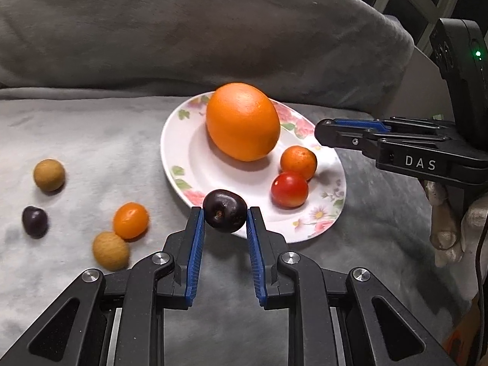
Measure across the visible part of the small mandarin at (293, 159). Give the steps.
True size ≈ 3.6 cm
Edge pixels: (281, 155), (316, 168)
Size in the image = √((316 - 281)² + (168 - 155)²) = 37 px
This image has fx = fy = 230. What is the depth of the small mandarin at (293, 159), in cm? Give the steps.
Depth = focal length · true size / size in the image = 230 · 3.6 / 37 = 22.4 cm
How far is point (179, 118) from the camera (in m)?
0.215
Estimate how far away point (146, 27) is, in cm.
20.1
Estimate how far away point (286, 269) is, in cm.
7.4
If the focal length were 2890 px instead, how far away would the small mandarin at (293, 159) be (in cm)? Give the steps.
Depth = focal length · true size / size in the image = 2890 · 3.6 / 37 = 281.2 cm
